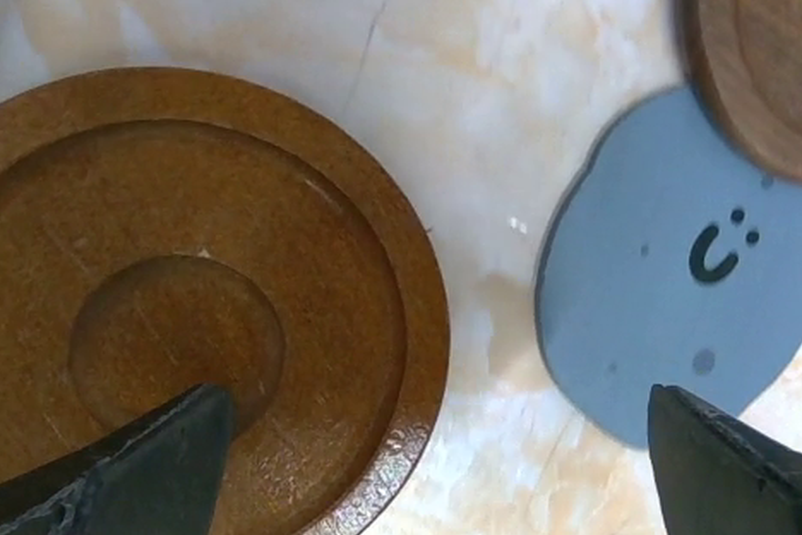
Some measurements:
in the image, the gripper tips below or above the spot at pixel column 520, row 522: above
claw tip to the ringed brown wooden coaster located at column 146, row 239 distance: 6.4 centimeters
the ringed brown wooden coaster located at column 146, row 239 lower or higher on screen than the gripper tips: higher
